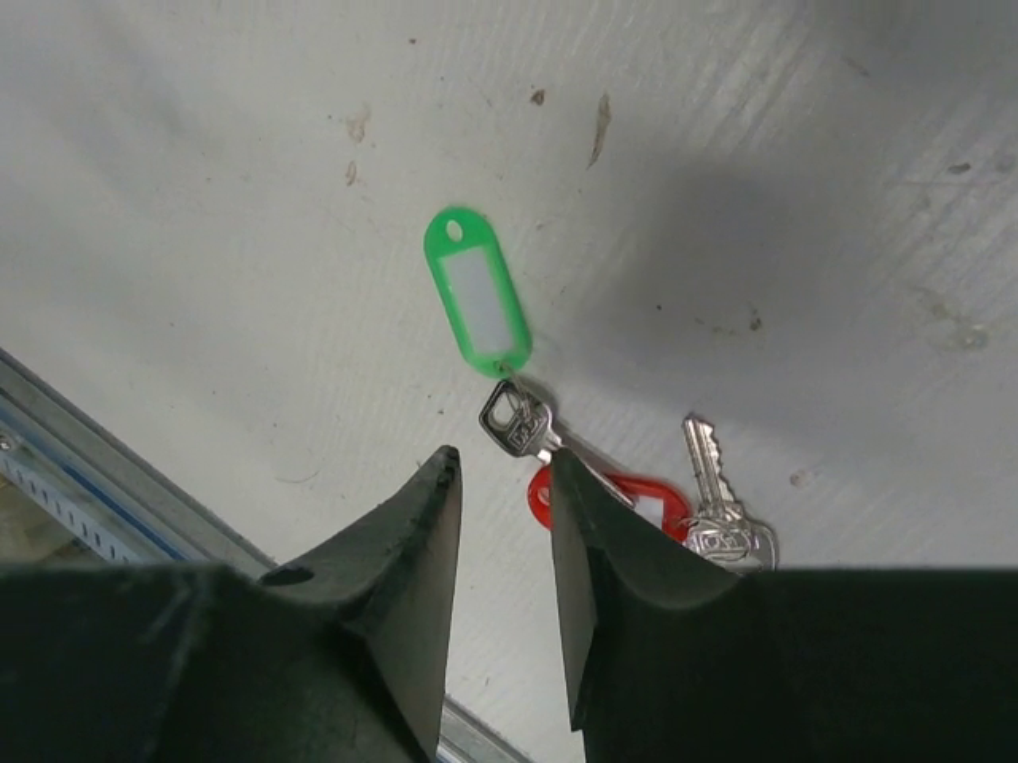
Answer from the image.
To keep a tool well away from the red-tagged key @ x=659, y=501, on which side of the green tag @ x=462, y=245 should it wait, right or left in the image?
Left.

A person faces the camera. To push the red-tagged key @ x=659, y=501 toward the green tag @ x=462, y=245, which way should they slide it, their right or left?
Right.

